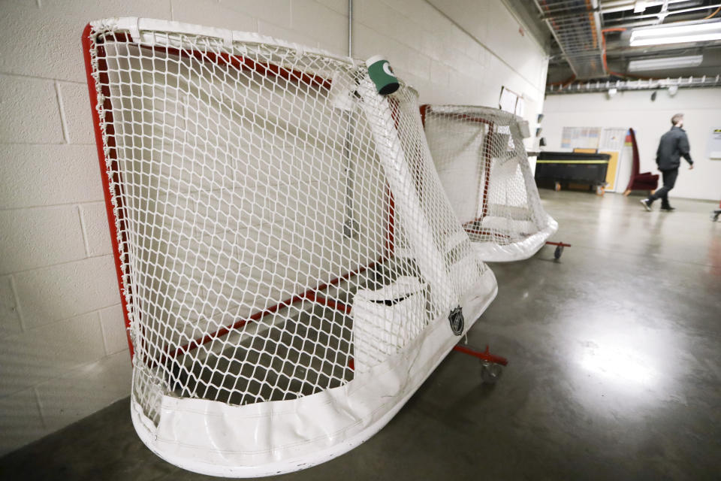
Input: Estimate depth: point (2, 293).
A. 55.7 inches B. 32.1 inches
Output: A
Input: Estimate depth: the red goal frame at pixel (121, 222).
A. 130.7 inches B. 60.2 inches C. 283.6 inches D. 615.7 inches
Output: B
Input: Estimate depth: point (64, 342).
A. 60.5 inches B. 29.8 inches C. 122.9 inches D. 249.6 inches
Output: A
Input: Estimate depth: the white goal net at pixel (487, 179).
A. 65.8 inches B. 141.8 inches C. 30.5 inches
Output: B
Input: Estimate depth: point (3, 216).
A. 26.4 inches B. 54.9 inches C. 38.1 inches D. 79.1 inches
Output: B
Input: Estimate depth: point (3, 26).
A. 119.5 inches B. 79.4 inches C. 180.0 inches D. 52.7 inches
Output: D
